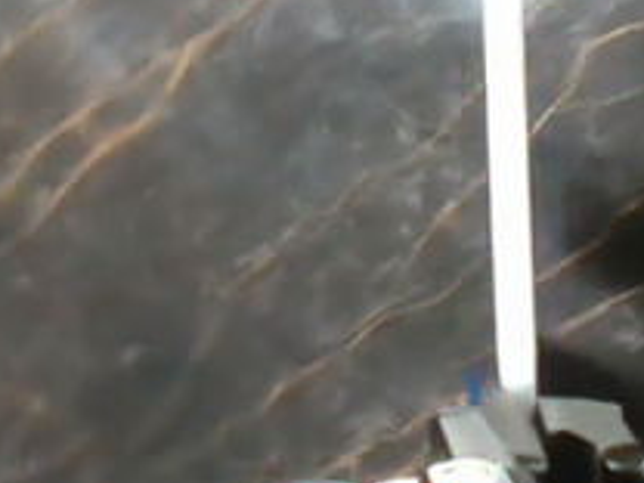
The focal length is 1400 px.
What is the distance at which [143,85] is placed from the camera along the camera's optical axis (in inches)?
18.02

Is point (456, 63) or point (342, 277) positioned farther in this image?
point (342, 277)

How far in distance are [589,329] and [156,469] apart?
159 millimetres

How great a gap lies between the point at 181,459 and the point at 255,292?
2.71 inches

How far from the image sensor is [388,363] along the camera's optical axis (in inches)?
18.53

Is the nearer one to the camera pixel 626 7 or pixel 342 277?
pixel 626 7

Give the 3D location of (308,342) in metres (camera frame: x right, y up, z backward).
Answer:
(-0.005, -0.034, -0.474)

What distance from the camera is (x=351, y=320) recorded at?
0.47 metres

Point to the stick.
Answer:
(503, 122)

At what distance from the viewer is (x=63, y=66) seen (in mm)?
461

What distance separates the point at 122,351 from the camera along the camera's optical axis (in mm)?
488

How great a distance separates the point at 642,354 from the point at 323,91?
0.13 m

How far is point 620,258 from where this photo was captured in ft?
1.46

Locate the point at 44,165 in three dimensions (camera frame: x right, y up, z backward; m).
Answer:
(-0.094, 0.026, -0.472)

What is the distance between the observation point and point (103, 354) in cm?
48.9

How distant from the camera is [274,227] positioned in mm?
464

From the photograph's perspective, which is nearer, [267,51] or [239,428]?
[267,51]

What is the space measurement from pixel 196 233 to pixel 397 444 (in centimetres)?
9.8
